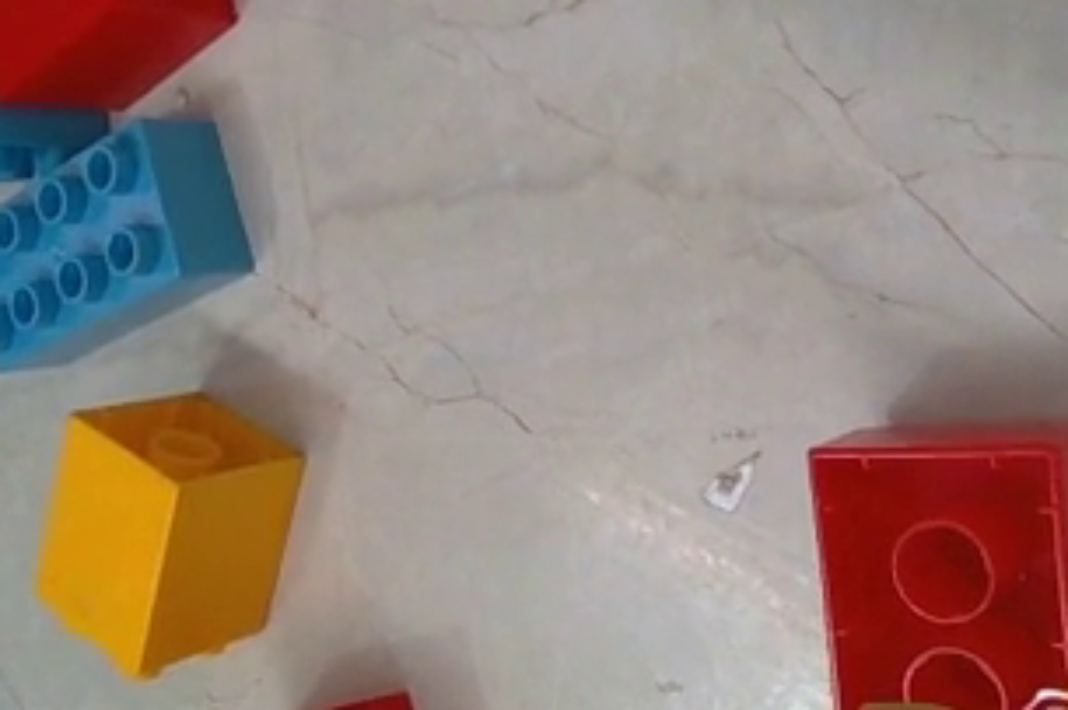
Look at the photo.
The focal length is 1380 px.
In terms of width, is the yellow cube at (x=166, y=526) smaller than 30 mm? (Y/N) N.
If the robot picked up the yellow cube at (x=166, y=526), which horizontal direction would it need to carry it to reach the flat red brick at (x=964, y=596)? Right.
